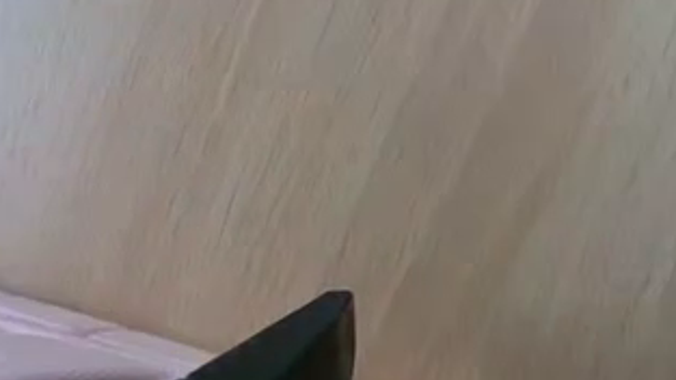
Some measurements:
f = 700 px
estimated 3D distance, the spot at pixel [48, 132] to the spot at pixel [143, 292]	3.8cm.
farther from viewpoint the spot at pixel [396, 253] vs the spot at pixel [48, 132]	The spot at pixel [48, 132].
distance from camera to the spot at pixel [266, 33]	14.2cm.
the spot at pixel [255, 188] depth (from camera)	14.3cm.
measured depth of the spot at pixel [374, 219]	13.5cm.
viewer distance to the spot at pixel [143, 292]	14.8cm.
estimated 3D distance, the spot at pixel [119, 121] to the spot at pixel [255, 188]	3.1cm.
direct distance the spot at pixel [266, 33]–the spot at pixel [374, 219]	4.2cm.
